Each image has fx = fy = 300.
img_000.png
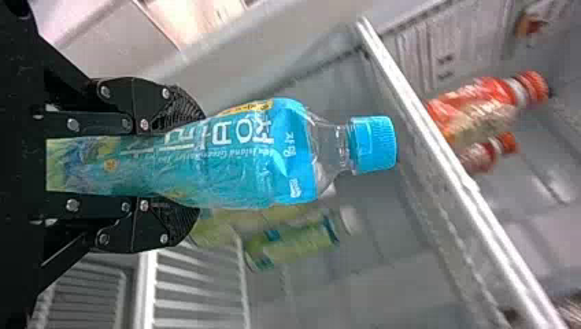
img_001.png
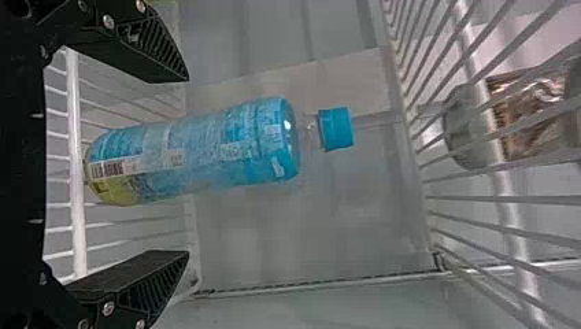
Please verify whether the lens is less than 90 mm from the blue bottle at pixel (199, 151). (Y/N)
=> N
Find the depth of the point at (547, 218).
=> Depth: 333 mm.
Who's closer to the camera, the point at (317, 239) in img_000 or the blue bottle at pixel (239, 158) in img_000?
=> It's the blue bottle at pixel (239, 158) in img_000.
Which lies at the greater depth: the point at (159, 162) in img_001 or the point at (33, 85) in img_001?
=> My answer is the point at (159, 162) in img_001.
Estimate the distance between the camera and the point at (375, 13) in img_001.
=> I'd say 389 mm.
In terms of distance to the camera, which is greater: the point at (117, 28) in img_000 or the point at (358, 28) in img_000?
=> the point at (117, 28) in img_000
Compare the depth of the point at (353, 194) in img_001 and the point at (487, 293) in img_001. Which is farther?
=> The point at (353, 194) in img_001, it's more distant.
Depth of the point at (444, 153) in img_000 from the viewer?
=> Maybe 216 mm.
